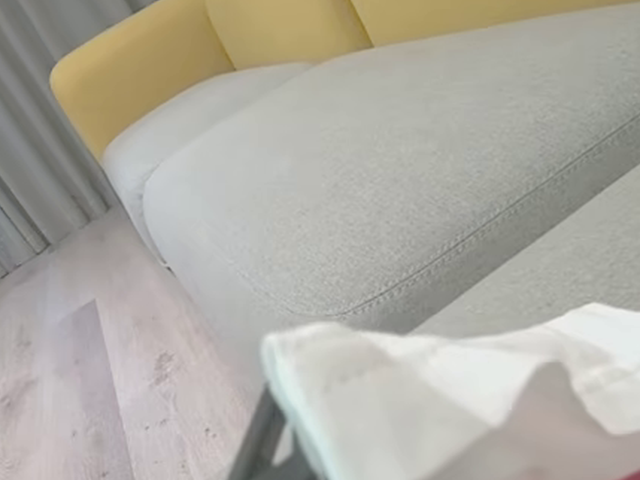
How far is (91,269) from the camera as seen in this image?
2.630m

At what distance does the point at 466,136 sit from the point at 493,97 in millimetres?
66

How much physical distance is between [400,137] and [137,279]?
5.315ft

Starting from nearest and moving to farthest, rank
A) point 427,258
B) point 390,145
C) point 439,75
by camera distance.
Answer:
1. point 427,258
2. point 390,145
3. point 439,75

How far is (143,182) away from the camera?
158.7 cm

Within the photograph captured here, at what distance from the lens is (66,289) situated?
2528 millimetres

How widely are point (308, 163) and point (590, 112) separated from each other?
31.4 centimetres

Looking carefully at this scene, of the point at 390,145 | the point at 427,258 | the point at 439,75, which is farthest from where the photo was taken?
the point at 439,75

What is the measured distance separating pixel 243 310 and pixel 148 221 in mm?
729

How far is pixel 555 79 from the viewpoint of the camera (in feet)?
2.138

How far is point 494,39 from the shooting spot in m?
0.899

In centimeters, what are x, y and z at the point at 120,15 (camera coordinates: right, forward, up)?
(-91.2, 342.4, 102.0)

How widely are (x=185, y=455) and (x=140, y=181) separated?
2.269 ft

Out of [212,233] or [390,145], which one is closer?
[390,145]

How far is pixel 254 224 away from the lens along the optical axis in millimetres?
759

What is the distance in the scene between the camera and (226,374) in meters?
1.333

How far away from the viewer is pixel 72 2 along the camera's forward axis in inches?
132.13

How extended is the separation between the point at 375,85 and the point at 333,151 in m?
0.226

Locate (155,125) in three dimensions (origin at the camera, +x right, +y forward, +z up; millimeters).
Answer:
(-457, 2069, 315)

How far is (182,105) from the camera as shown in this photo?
2.160 m

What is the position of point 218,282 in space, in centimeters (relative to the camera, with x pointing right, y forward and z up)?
(-11.3, 81.0, -4.8)
